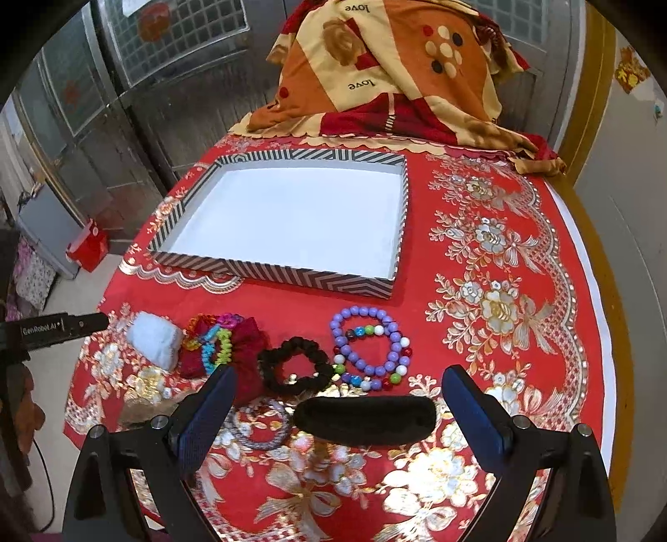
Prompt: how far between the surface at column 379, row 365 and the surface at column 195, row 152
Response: about 115.1 cm

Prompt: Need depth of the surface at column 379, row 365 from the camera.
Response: about 22.6 cm

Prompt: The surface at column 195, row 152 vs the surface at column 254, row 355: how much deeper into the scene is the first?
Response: about 65.5 cm

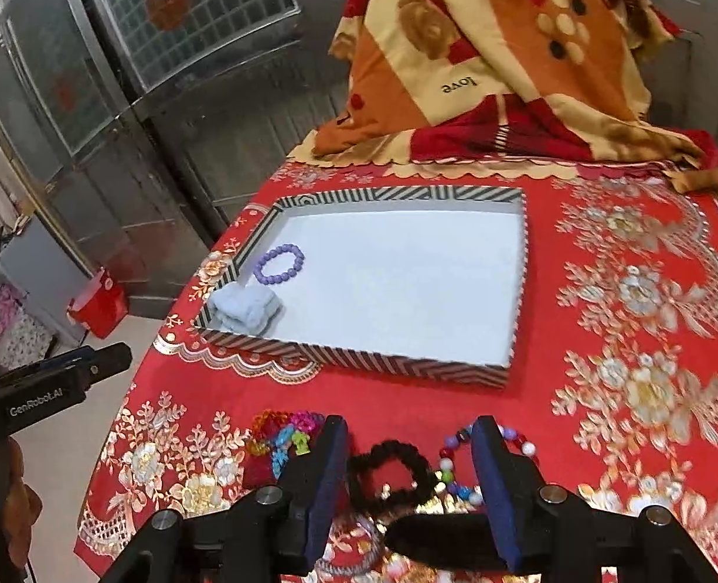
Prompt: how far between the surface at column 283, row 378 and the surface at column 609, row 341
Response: about 30.1 cm

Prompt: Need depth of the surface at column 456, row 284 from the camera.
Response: about 34.2 cm

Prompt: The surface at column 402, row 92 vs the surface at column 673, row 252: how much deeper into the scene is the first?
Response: about 26.7 cm

